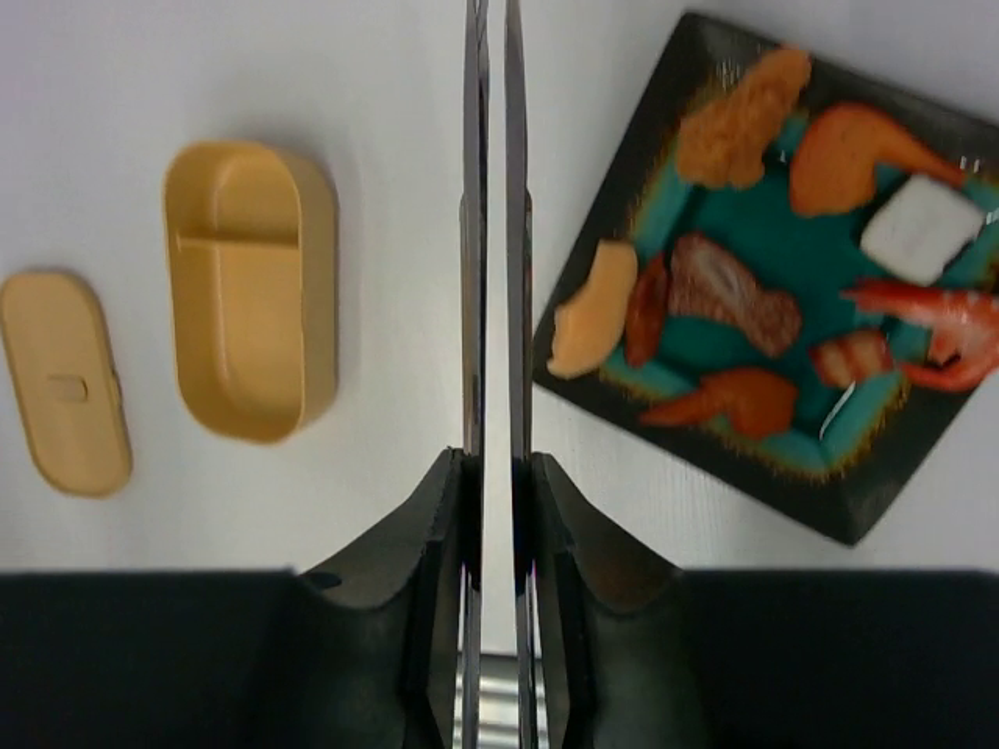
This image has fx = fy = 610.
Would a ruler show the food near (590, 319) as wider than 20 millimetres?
yes
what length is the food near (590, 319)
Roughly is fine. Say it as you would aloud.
seventy-five millimetres
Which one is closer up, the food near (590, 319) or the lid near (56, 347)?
the food
